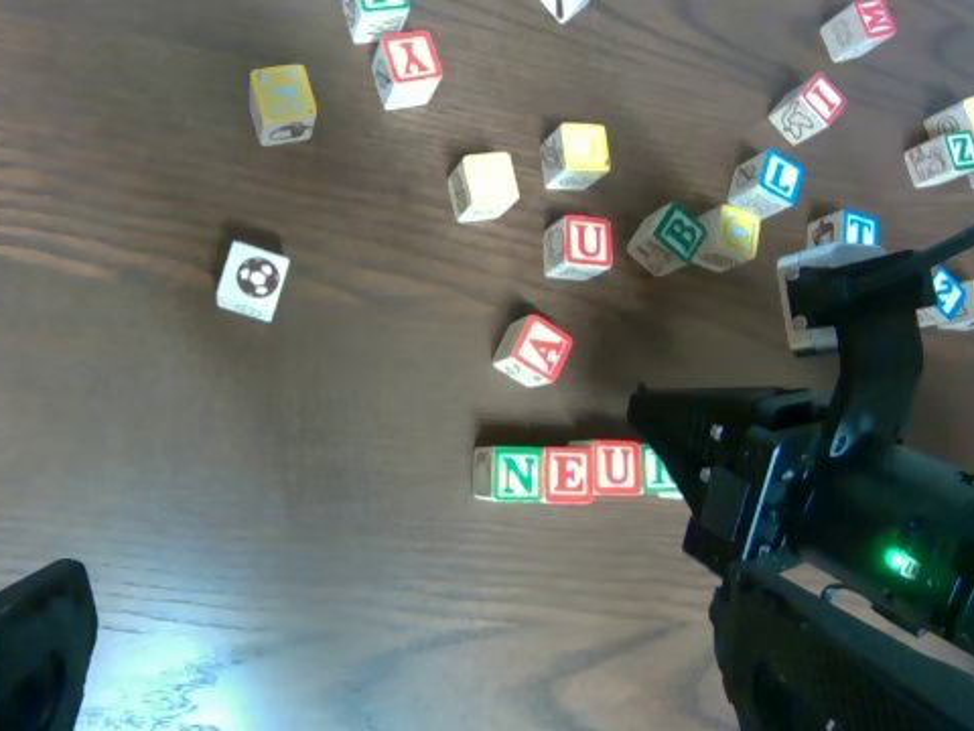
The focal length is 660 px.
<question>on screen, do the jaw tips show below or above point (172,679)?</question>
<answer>The jaw tips appear above point (172,679) in the image.</answer>
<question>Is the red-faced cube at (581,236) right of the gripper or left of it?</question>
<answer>My answer: right.</answer>
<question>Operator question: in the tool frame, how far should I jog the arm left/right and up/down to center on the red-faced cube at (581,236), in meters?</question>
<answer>In the tool frame, pointing the fingers straight at the red-faced cube at (581,236) calls for a shift of 0.108 meters right and 0.030 meters down.</answer>
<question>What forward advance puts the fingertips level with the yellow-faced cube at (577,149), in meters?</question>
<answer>0.343 meters more.</answer>
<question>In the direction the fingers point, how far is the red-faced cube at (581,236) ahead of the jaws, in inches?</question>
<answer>Still 12.3 inches.</answer>
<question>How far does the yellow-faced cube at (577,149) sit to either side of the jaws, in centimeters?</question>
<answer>Roughly 10.7 centimeters right for the yellow-faced cube at (577,149).</answer>
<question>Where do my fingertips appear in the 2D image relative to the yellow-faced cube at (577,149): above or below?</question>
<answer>The fingertips appear below the yellow-faced cube at (577,149) in the 2D image.</answer>
